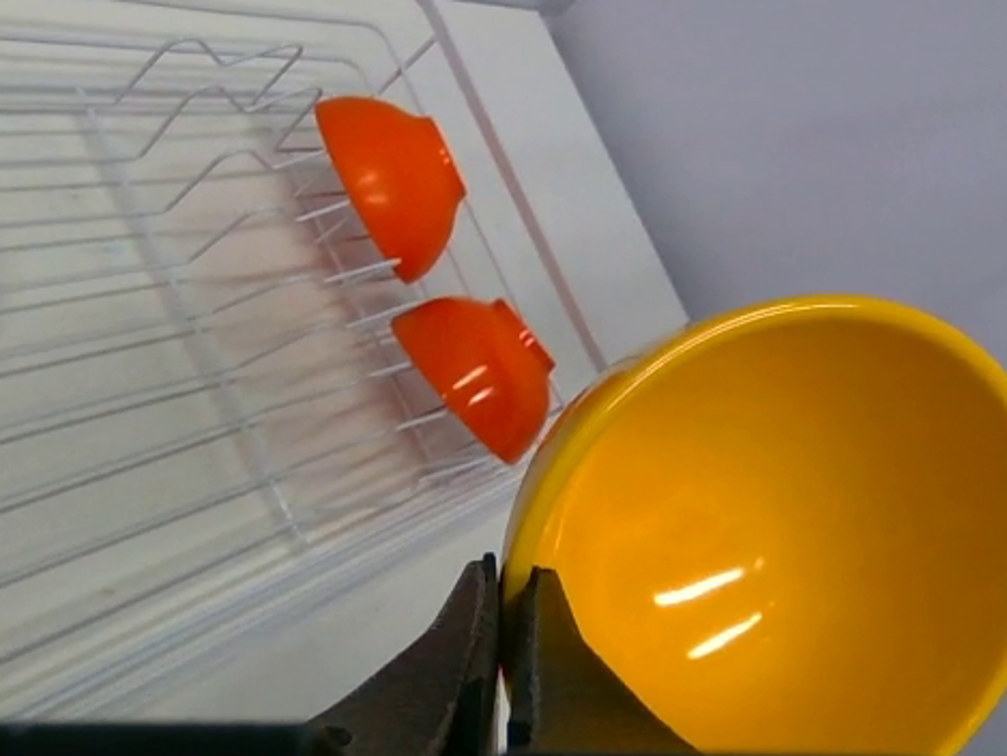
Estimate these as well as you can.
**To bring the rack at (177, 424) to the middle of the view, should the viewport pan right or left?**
left

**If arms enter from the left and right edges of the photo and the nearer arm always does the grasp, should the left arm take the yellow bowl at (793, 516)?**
no

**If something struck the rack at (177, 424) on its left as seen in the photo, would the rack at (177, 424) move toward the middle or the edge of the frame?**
the middle

